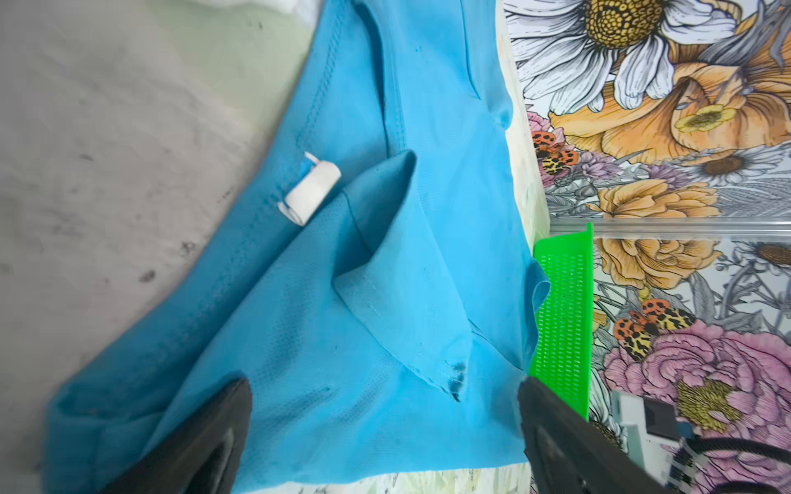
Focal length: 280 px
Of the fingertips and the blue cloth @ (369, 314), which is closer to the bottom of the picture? The fingertips are closer to the bottom edge than the blue cloth @ (369, 314).
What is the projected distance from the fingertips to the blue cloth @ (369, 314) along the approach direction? Around 4.2 cm to go.
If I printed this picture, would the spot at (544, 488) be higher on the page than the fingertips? No.
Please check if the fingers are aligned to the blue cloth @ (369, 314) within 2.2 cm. yes
